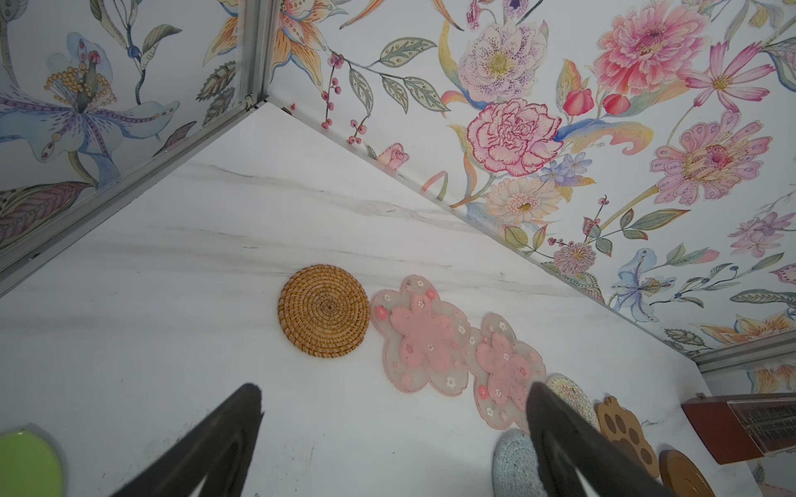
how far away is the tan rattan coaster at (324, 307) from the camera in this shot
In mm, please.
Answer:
327
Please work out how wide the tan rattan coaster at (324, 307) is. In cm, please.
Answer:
10.5
